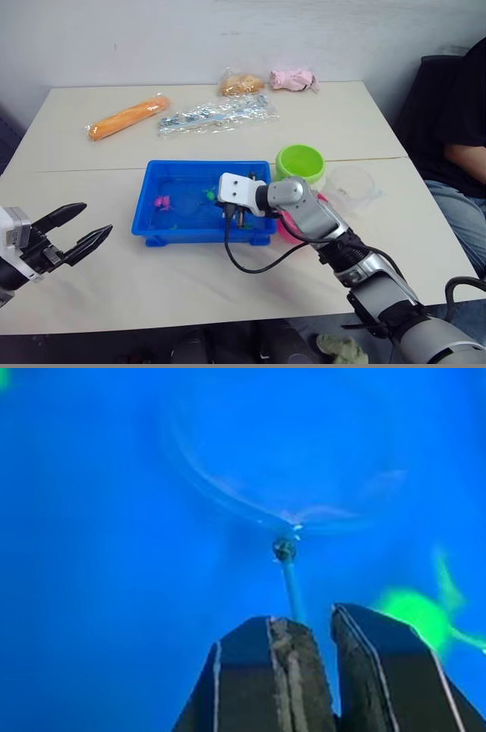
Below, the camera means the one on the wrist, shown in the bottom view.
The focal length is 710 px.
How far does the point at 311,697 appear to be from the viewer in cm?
7.3

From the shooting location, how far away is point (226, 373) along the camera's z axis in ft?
0.610

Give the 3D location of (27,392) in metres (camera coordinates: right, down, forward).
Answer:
(-0.049, -0.036, 0.164)

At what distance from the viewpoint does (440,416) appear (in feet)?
0.684

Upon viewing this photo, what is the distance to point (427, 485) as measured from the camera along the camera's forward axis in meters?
0.195

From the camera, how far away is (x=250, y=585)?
0.163 meters

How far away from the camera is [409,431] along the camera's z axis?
20.2 centimetres

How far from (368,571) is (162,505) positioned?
53 mm

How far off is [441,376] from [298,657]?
0.530 feet

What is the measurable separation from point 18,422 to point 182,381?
1.68 inches

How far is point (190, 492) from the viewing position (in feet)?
0.551

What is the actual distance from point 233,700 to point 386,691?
0.015 meters

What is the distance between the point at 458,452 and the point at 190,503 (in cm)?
8.5

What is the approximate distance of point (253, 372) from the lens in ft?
0.621

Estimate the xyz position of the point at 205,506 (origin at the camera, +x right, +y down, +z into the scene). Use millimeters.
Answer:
(-9, -10, 168)

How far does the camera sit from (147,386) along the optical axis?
0.176 metres

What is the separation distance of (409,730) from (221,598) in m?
0.097

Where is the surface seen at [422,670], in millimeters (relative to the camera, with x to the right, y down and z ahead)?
(19, 13, 72)
